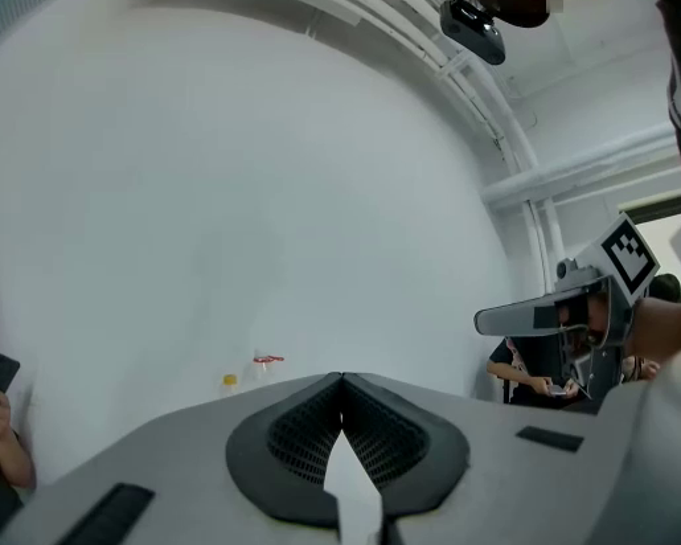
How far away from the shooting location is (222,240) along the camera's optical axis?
0.425 meters

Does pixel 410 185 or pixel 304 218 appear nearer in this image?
pixel 304 218

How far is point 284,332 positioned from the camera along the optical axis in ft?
1.568

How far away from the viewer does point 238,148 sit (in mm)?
404

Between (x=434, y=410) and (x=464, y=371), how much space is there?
100.2 centimetres

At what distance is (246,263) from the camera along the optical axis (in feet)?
1.474

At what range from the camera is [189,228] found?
15.51 inches

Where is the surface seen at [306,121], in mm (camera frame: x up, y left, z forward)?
(401, 90, 452)

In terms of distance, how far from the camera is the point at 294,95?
1.417 feet

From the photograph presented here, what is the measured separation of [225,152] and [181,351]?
473 millimetres

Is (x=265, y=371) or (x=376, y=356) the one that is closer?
(x=265, y=371)

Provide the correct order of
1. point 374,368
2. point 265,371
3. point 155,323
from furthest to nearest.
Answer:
point 374,368, point 265,371, point 155,323

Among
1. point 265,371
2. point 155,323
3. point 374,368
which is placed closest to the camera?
point 155,323

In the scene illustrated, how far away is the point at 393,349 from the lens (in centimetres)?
62.5

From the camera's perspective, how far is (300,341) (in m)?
0.492

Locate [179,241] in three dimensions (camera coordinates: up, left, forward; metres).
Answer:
(0.073, 0.370, 0.384)

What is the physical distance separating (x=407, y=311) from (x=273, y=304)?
41.4cm

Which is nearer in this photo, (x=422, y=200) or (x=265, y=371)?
(x=265, y=371)

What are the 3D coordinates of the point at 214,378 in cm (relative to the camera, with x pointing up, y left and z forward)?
(-25.4, 30.0, 39.6)

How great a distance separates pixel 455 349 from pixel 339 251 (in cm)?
65.2

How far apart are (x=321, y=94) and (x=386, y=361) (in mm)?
850

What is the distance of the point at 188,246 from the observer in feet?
1.290

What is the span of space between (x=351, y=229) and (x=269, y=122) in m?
0.349
